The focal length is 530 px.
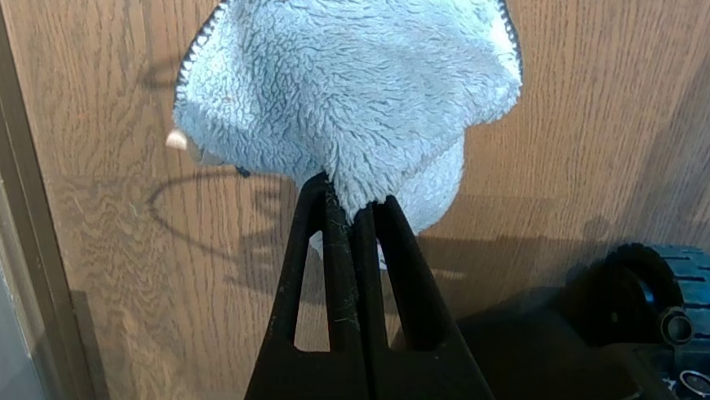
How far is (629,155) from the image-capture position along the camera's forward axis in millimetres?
522

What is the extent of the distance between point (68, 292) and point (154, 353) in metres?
0.125

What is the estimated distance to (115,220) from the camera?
517 mm

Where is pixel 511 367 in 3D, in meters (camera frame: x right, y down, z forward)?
(0.137, 0.149, 0.481)

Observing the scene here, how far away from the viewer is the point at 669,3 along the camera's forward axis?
1.492 ft

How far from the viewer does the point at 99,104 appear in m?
0.456

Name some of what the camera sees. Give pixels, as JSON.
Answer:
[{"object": "cloth", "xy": [348, 68]}]

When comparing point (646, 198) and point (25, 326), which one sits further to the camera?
point (646, 198)

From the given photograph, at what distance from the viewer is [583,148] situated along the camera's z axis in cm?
51.5

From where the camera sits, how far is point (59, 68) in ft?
1.438

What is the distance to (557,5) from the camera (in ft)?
1.474

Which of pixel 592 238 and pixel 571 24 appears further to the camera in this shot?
pixel 592 238

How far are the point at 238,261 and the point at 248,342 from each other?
11.7 centimetres

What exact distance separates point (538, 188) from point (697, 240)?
0.184m

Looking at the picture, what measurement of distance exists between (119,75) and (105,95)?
0.079 ft

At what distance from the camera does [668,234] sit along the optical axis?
0.570 m

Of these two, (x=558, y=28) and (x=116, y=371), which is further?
(x=116, y=371)

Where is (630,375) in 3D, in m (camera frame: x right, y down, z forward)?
(0.184, 0.119, 0.374)
